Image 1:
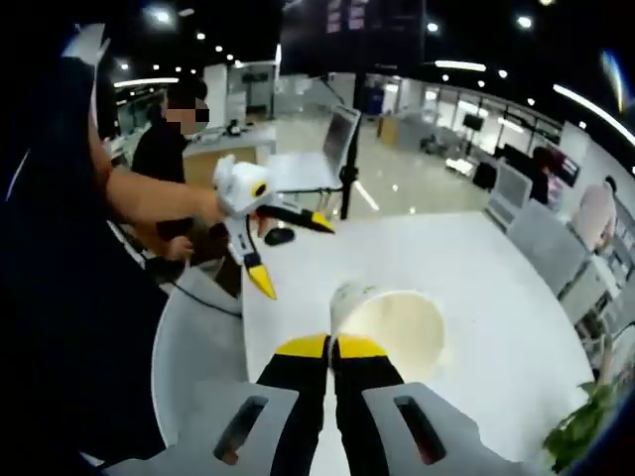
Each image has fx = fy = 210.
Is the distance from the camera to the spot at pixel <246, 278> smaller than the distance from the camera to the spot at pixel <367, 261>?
yes
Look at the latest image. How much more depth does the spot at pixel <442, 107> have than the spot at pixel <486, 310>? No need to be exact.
Estimated 3.40 meters.
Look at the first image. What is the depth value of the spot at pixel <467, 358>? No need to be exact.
0.38 meters from the camera.
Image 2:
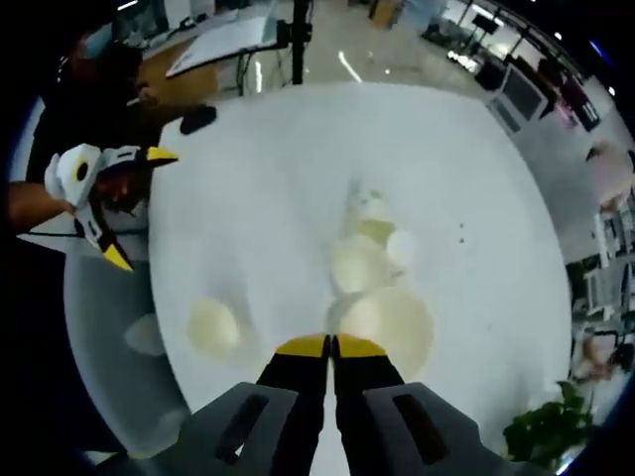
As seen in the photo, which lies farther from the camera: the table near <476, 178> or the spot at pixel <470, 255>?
The more distant is the table near <476, 178>.
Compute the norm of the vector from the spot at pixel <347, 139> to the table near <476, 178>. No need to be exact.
0.34 meters
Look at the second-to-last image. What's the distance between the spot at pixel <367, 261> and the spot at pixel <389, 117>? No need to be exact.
About 5.19 meters, straight-line.
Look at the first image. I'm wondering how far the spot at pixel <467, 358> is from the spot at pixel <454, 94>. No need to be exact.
Just about 5.74 meters.
